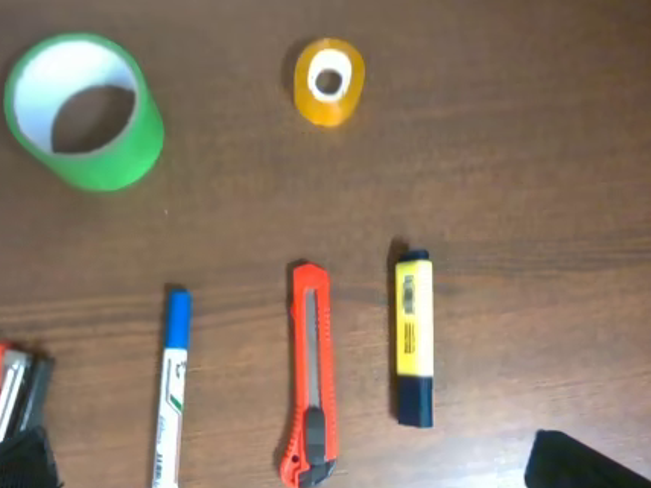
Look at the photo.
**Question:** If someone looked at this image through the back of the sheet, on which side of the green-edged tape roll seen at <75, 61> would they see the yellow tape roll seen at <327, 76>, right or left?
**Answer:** left

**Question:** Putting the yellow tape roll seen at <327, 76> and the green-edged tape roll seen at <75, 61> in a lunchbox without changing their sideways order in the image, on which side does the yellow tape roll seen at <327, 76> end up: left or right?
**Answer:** right

